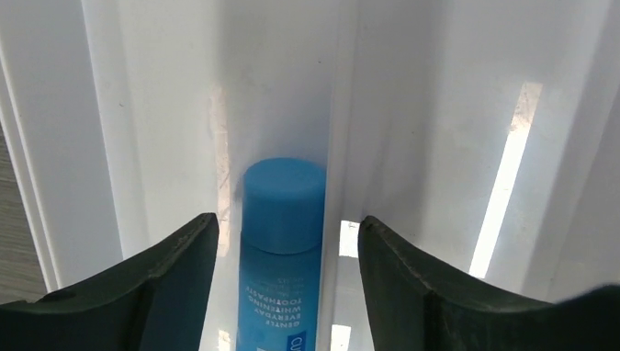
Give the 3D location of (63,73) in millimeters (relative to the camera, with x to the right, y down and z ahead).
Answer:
(-91, -38, 142)

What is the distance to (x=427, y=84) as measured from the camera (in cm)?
12.8

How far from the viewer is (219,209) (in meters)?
0.162

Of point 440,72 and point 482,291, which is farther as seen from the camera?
point 440,72

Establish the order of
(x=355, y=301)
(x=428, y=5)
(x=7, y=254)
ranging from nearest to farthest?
(x=428, y=5), (x=355, y=301), (x=7, y=254)

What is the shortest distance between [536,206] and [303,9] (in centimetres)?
10.1

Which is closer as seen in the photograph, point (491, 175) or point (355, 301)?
point (491, 175)

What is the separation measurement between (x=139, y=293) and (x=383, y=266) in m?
0.061

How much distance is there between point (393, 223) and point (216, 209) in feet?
0.232

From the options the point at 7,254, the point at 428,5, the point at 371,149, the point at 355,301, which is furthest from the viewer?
the point at 7,254

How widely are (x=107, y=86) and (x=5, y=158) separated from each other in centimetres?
7.7

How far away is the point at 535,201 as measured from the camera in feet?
0.445

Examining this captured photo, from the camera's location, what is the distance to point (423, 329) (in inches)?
2.96

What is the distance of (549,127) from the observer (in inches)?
4.95

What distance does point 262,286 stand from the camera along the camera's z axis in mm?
139

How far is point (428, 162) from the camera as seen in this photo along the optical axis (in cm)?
13.7

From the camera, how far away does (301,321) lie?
147mm

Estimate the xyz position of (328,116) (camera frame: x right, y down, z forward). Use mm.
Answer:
(6, -20, 138)

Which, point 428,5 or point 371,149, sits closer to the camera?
point 428,5

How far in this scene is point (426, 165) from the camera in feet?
0.452

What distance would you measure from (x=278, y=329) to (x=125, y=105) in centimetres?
10.5

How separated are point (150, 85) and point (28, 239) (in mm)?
120

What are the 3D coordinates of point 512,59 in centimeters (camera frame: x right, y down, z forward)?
(6.0, -3.5, 12.0)
